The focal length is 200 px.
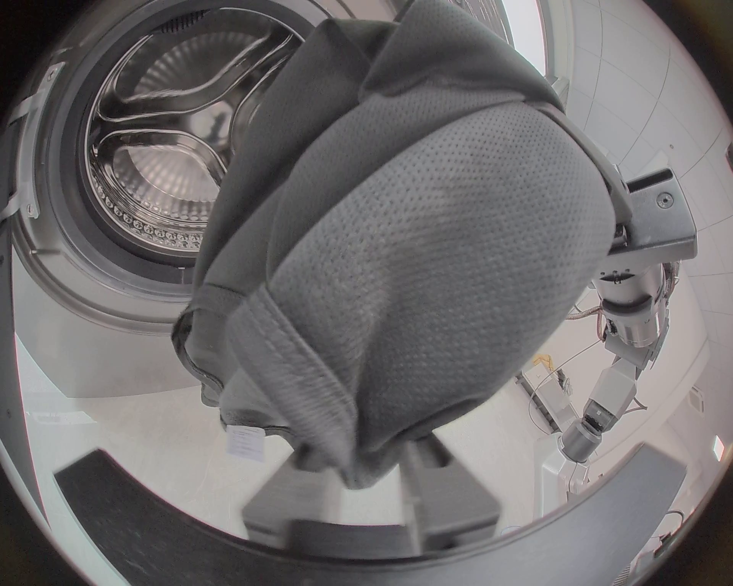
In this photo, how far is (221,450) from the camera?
0.28 m

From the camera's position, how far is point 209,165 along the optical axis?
0.29m

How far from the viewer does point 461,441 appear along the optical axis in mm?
736

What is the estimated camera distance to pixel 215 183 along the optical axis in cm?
33.1

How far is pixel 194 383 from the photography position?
1.058 feet

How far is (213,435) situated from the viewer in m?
0.29
